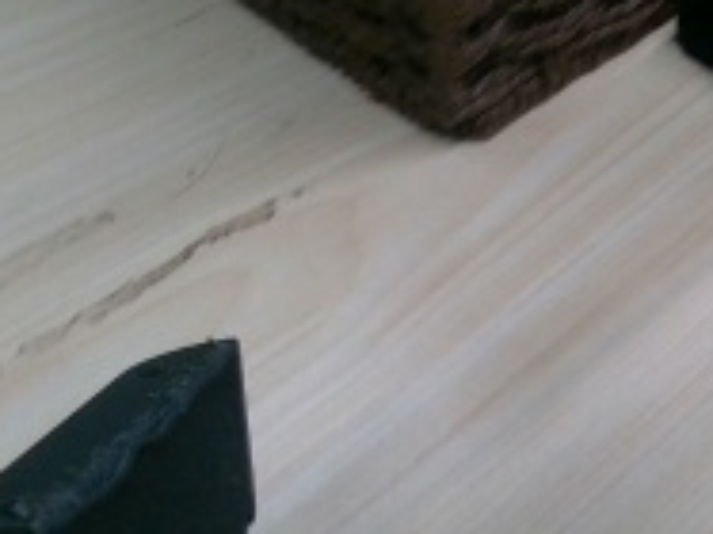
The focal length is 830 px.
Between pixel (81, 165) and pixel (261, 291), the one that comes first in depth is pixel (261, 291).
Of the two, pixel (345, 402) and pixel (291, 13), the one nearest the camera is pixel (345, 402).
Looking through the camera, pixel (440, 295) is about 0.177 meters away.
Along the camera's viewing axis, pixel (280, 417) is 0.165 meters out.
